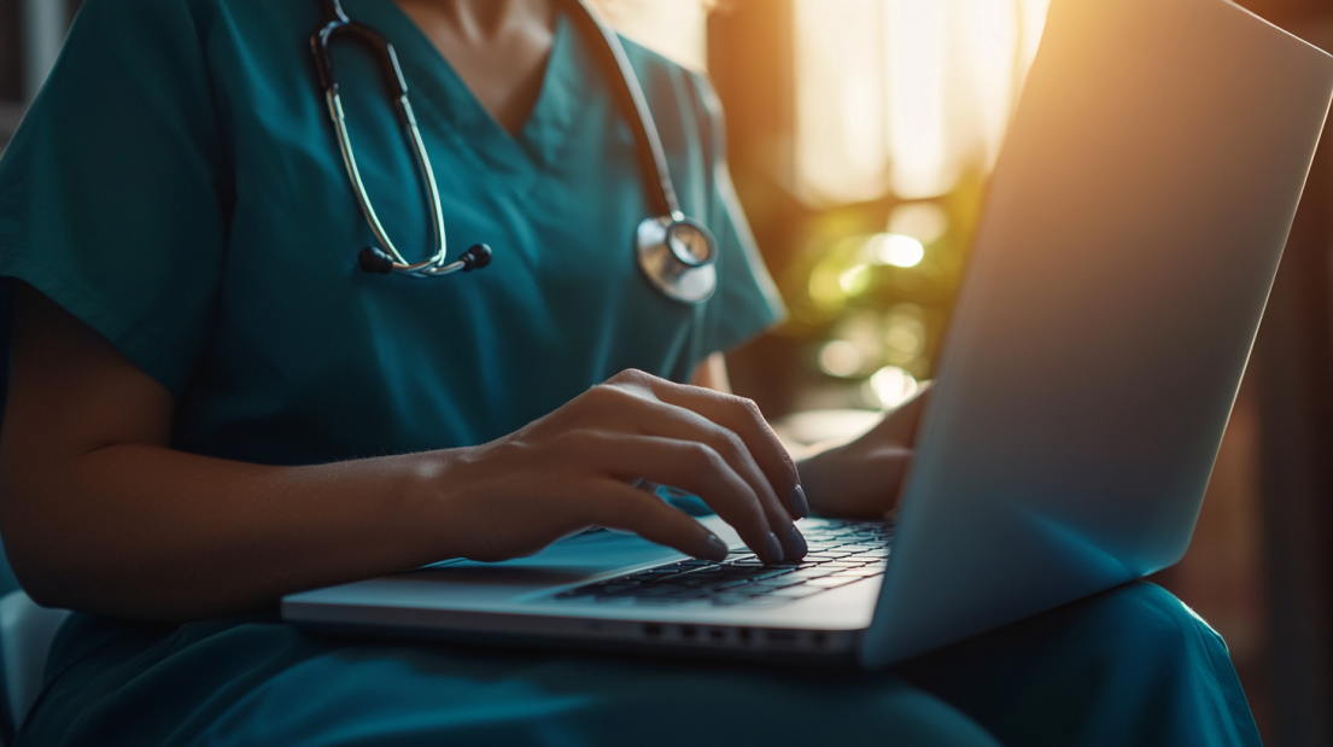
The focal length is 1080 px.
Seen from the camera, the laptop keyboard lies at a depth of 20.3 inches.
